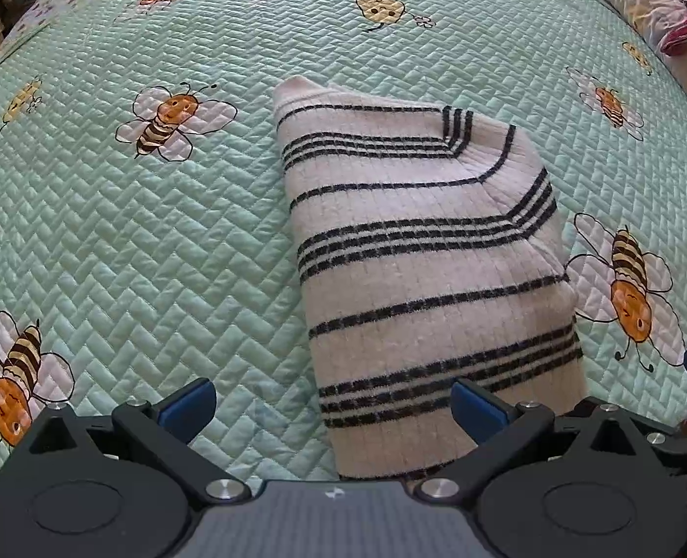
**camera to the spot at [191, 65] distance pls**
about 37cm

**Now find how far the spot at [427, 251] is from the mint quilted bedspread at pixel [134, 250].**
about 23cm

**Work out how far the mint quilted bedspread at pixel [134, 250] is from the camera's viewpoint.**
about 27cm

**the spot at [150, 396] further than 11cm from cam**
yes

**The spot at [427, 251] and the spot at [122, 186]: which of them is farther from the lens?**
the spot at [122, 186]

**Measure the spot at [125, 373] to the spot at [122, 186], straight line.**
about 18cm

